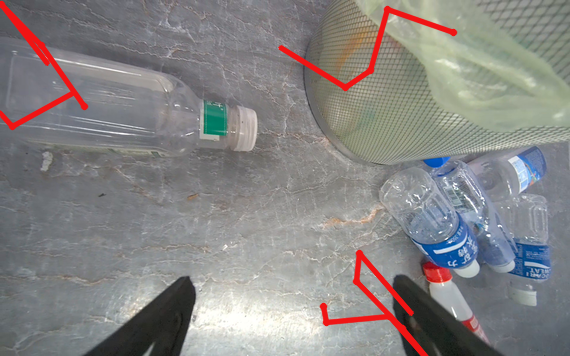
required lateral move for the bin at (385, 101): right
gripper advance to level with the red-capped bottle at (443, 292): 11.1 cm
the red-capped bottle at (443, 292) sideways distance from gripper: right by 21.1 cm
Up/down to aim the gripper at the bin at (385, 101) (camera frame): up
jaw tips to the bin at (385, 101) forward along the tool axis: 11.6 cm
